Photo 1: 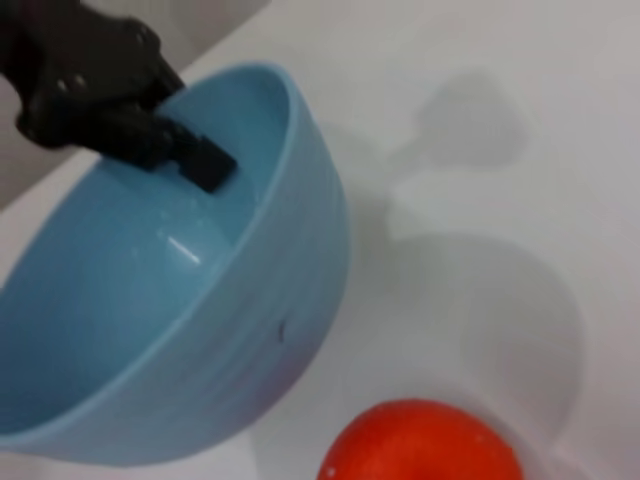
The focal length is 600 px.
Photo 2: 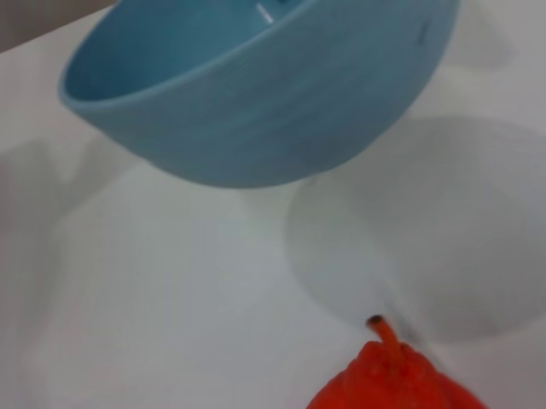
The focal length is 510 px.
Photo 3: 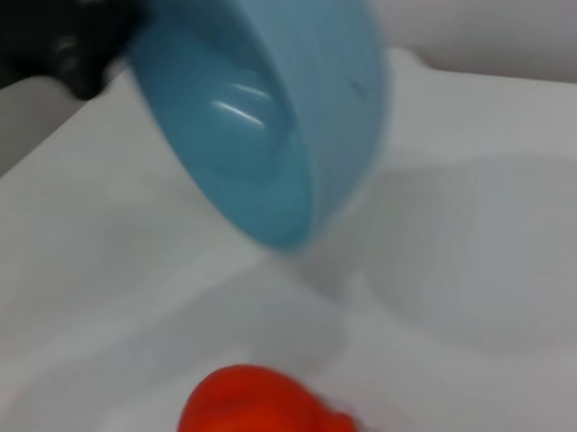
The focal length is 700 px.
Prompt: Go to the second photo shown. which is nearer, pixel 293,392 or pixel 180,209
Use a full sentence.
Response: Of pixel 293,392 and pixel 180,209, the camera is closer to pixel 293,392.

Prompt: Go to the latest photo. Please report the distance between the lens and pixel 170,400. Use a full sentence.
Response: The camera is separated from pixel 170,400 by 41.3 cm.

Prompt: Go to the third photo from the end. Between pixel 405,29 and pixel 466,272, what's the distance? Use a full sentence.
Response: The actual distance between pixel 405,29 and pixel 466,272 is close to 26.3 cm.

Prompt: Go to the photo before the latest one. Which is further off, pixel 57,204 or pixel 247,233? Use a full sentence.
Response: Of the pair pixel 57,204 and pixel 247,233, the one farther out is pixel 57,204.

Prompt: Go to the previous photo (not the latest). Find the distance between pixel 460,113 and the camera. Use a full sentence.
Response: The scene depth at pixel 460,113 is 30.5 cm.

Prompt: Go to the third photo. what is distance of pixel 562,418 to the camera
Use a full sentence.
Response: Pixel 562,418 appears at a camera distance of 30.5 cm.

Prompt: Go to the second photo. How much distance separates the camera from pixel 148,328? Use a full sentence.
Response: The range from the camera to pixel 148,328 is 26.3 cm.

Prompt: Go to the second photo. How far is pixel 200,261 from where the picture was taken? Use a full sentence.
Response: Pixel 200,261 has a depth from the camera of 28.4 cm.

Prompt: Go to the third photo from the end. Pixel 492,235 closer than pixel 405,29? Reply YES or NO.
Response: YES

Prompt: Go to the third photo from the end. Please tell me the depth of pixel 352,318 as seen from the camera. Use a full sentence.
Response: The scene depth at pixel 352,318 is 29.1 cm.

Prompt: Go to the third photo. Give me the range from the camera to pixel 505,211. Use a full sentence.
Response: The estimated depth of pixel 505,211 from the camera is 40.3 cm.

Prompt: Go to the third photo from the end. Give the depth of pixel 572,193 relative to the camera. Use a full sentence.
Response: The distance between the lens and pixel 572,193 is 28.3 cm.

